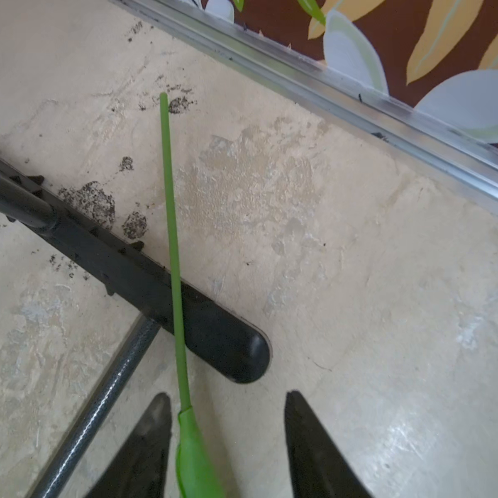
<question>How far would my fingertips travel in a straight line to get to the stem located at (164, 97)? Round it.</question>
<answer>That's about 21 centimeters.</answer>
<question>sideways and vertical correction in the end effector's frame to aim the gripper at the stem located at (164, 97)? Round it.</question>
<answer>Go 5 centimeters to the left and 9 centimeters up.</answer>
